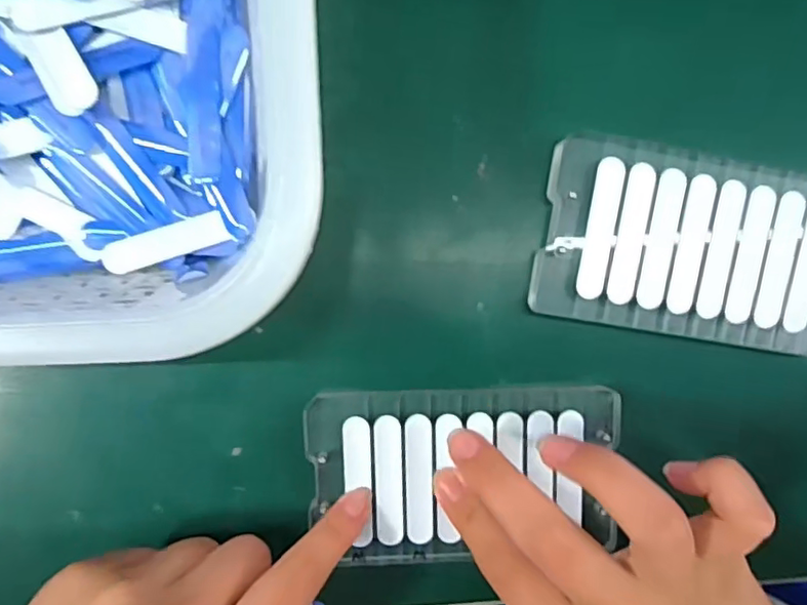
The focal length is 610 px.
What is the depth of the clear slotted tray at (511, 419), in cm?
24.2
